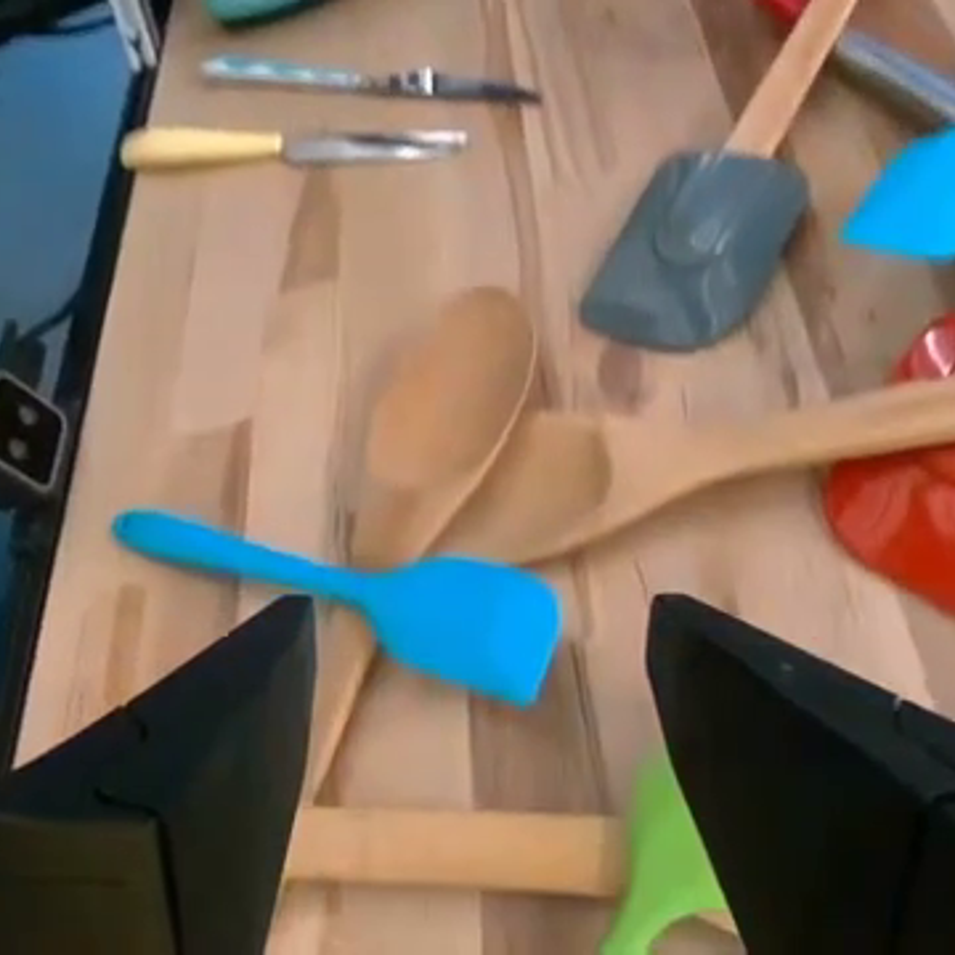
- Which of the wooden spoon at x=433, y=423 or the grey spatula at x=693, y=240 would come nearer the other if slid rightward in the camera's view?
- the wooden spoon
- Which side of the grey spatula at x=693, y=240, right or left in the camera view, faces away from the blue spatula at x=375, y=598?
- right
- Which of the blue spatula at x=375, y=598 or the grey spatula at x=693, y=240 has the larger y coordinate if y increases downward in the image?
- the blue spatula
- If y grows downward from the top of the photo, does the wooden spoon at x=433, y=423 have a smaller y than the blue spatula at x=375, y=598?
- yes
